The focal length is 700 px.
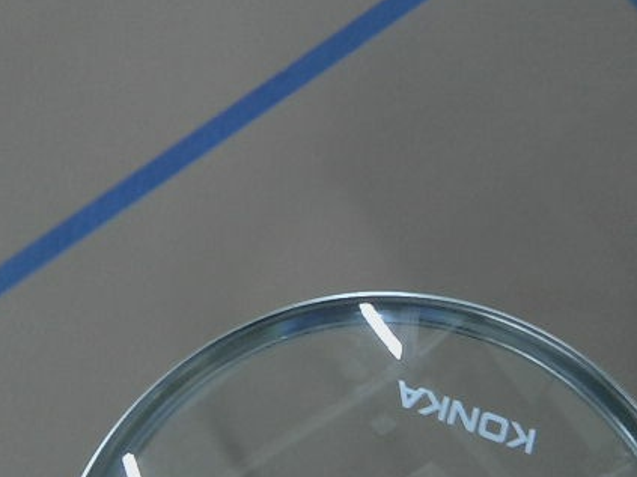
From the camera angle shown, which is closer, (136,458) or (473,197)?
(136,458)

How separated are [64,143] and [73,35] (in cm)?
4.4

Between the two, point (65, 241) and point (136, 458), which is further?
point (65, 241)

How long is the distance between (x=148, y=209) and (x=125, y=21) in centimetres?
7.7

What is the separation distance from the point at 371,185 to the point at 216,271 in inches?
2.73

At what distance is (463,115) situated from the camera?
27.9 centimetres

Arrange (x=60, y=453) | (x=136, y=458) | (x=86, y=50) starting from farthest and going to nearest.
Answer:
(x=86, y=50) → (x=60, y=453) → (x=136, y=458)

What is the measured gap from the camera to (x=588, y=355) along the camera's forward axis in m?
0.264

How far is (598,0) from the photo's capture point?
0.931 ft

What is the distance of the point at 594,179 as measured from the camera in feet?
0.898

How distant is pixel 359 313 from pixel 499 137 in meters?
0.100

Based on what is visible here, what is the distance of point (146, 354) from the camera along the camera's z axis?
0.884ft

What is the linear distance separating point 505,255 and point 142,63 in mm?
162

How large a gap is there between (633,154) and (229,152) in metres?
0.160

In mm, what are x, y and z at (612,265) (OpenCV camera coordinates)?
(115, 11, 269)

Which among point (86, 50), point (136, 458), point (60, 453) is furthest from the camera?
point (86, 50)

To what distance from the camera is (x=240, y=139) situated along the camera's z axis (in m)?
0.280

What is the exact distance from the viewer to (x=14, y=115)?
0.284 metres

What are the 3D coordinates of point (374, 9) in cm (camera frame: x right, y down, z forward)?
(2.3, -9.2, 28.6)

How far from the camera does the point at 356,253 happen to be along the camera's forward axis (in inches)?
10.72

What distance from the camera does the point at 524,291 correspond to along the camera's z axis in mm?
268

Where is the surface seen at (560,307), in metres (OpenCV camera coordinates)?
(0.094, 0.027, 0.267)

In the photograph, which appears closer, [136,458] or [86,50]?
[136,458]
